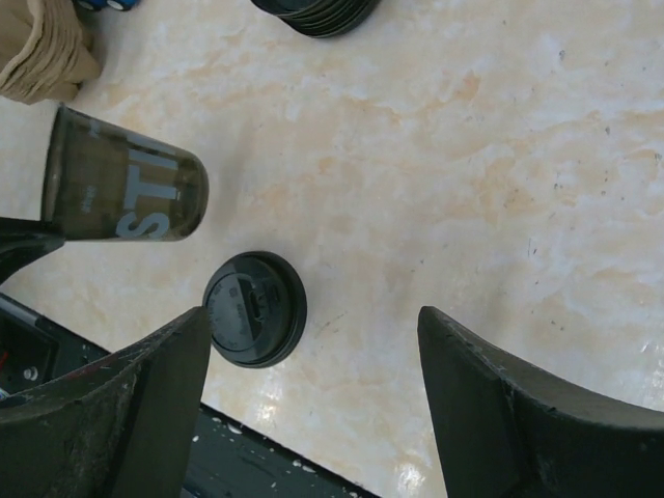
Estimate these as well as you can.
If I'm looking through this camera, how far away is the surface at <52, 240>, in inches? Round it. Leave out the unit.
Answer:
10
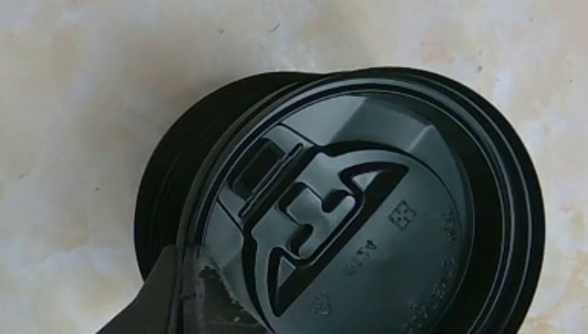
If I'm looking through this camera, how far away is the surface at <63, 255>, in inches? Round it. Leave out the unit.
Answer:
8
